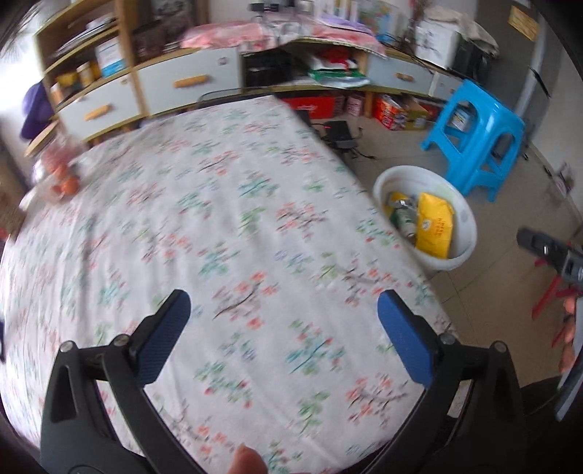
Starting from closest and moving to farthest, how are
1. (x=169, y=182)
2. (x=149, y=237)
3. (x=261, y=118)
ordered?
(x=149, y=237)
(x=169, y=182)
(x=261, y=118)

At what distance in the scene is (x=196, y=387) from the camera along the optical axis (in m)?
0.145

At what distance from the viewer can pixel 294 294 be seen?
0.198m

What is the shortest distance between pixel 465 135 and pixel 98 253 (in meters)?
1.526

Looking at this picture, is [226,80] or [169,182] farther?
[226,80]

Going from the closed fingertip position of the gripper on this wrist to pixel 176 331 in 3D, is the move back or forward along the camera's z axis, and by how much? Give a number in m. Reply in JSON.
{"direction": "back", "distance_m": 0.043}

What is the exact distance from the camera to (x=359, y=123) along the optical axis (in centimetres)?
99.0

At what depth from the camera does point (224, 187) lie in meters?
0.273

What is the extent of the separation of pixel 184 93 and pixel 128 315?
0.768 m

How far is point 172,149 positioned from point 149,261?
0.669 ft

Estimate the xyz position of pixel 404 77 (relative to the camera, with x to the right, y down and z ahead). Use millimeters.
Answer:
(605, -753, 801)

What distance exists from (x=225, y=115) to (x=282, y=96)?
612 millimetres

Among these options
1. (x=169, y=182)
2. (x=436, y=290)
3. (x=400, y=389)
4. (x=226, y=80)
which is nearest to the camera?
(x=400, y=389)

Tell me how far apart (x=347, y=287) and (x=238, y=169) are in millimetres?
204

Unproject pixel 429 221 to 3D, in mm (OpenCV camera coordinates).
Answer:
(237, -12, 308)

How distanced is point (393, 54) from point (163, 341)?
3.892ft

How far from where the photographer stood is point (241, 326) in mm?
181

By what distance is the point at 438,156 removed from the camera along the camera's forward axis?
2.932 feet

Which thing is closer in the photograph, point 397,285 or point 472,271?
point 397,285

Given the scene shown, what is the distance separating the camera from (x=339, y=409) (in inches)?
5.30

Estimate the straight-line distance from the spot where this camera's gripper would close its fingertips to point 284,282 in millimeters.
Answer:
76

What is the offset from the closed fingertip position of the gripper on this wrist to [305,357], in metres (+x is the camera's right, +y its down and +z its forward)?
(0.019, 0.072, 0.034)

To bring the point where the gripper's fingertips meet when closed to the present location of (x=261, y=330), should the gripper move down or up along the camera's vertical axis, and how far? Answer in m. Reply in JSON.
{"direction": "down", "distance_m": 0.052}

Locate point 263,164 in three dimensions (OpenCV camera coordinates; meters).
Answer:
(-0.027, -0.088, 0.298)

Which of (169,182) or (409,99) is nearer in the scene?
(169,182)

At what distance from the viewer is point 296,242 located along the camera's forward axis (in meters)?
0.230

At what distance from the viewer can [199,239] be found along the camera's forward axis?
230 millimetres
